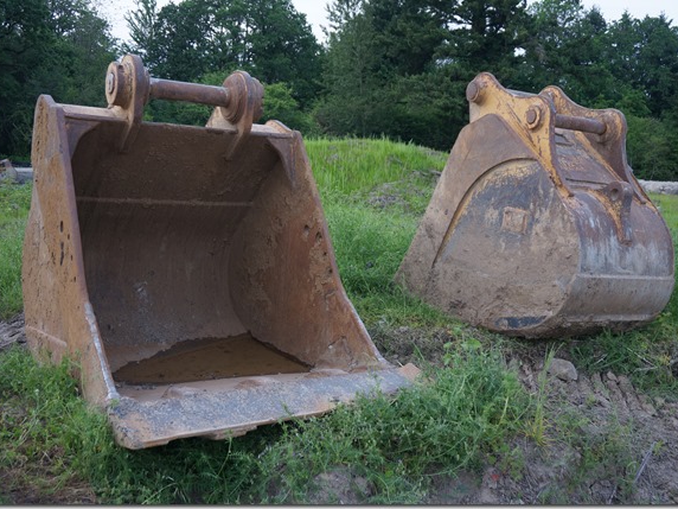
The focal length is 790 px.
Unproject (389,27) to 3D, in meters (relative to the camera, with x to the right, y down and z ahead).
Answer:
(1.95, -8.74, 30.43)

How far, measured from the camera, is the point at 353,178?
34.8ft

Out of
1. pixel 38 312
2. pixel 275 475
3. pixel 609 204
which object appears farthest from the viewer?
pixel 609 204

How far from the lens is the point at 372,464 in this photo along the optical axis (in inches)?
110

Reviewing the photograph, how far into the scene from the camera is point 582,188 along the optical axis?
14.2ft

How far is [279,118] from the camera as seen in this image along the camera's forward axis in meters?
29.0

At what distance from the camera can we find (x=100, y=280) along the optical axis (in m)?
4.08

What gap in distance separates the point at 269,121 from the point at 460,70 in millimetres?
24450

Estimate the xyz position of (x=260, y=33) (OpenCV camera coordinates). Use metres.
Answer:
(-3.88, -10.86, 38.90)

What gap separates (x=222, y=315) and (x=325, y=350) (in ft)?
2.86

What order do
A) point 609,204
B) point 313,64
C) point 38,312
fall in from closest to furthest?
point 38,312 < point 609,204 < point 313,64

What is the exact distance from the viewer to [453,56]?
2851 cm

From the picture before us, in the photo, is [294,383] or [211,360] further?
[211,360]

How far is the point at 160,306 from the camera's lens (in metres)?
4.23

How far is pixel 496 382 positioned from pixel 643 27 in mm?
47490

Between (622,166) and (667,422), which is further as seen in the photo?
(622,166)

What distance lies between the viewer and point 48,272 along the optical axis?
3.32 meters

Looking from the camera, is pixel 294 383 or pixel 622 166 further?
pixel 622 166

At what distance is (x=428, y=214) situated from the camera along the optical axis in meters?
4.88

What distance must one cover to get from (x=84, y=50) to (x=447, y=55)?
60.6 ft

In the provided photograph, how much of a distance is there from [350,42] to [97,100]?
1079cm

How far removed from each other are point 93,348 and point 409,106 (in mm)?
26883

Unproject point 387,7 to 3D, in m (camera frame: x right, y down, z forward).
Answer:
(1.94, -9.97, 31.88)
